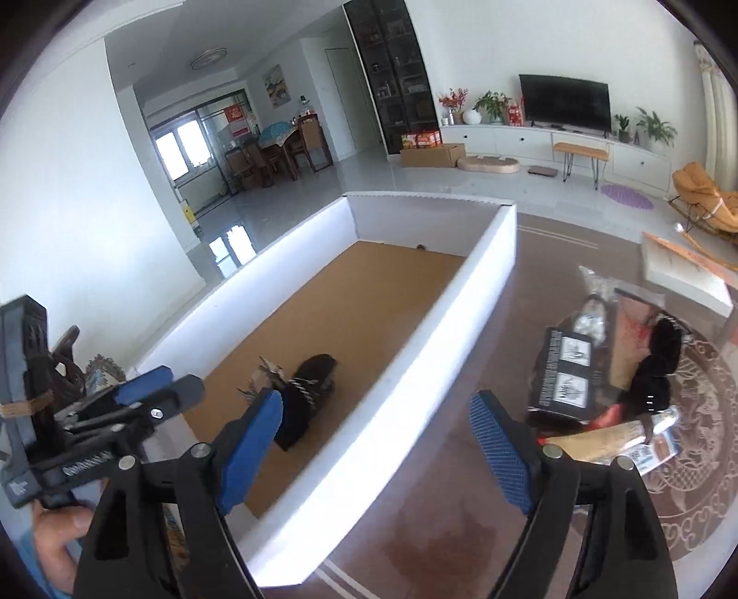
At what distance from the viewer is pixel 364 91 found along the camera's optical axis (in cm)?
366.7

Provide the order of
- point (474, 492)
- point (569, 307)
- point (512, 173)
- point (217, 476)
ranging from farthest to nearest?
point (512, 173) > point (569, 307) > point (474, 492) > point (217, 476)

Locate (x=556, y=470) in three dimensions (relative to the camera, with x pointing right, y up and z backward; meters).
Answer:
(0.052, -0.044, -0.060)

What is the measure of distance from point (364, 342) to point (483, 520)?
0.23m

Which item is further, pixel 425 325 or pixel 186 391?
pixel 425 325

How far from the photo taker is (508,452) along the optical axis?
7.5 cm

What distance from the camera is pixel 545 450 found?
69mm

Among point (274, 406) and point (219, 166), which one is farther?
point (219, 166)

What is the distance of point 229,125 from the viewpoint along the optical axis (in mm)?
3879

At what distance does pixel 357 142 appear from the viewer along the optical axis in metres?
4.02

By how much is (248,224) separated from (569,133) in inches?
131.82

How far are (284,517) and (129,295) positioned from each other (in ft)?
6.82

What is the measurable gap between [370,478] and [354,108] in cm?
499.1

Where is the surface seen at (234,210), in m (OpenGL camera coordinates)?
(-2.010, 1.529, -3.547)

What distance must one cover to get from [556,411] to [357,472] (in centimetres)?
15.9

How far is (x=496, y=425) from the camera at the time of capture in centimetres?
8.7

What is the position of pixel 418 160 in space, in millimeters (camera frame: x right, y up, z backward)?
(465, 1636, -2624)

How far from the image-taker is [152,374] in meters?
0.18

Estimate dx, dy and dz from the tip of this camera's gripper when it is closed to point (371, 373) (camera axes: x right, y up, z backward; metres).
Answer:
(-0.003, -0.025, -0.171)

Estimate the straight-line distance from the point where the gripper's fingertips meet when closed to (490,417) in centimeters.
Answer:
5.5

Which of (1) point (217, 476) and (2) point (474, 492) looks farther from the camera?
(2) point (474, 492)

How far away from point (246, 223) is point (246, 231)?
30.4 cm

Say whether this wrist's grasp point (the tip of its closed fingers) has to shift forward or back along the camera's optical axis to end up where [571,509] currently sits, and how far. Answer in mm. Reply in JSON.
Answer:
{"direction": "back", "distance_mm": 84}

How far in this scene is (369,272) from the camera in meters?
0.45

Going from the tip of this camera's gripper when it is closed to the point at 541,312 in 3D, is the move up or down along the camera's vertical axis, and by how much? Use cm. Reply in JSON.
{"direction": "up", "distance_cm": 4.2}

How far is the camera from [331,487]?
0.466 ft

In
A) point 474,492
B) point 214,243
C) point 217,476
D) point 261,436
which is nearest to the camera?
point 217,476
